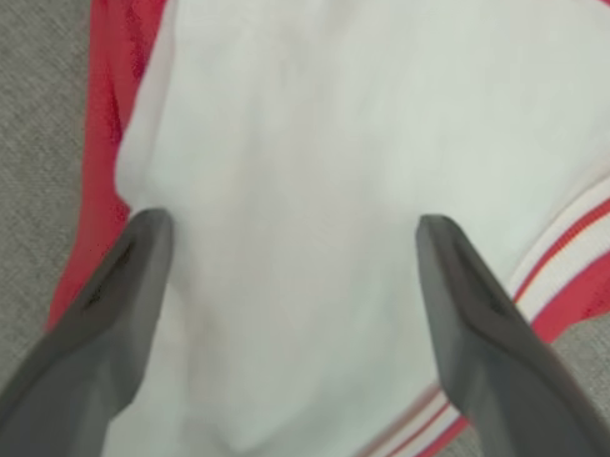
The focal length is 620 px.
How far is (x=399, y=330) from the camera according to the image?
0.13 meters

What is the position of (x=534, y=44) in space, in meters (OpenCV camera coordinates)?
(0.048, -0.039, 0.127)

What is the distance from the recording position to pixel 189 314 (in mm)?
118

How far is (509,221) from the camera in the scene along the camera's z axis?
13.6 centimetres

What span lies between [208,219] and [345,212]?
27 mm

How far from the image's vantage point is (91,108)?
0.14 meters

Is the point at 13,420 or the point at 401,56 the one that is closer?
the point at 13,420

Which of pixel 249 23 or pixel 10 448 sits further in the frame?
pixel 249 23

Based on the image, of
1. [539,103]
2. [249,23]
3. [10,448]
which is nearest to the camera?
[10,448]

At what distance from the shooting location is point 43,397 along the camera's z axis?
2.87 inches

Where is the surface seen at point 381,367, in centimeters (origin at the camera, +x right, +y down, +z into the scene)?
(1.5, 2.8, 12.7)

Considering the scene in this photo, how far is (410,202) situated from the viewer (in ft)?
0.41

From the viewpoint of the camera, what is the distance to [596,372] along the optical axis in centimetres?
16.9

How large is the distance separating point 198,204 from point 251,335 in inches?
1.07

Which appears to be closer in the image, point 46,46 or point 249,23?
point 249,23

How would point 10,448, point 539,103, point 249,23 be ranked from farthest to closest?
point 539,103 → point 249,23 → point 10,448

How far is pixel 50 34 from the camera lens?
0.14 meters

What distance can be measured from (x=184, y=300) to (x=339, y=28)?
59mm

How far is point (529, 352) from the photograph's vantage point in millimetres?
80

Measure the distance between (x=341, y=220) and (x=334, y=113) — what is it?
2.1cm

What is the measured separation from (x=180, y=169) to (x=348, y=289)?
0.04 metres

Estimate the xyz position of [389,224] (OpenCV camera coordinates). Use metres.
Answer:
(0.017, -0.001, 0.125)

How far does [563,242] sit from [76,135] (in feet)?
0.39
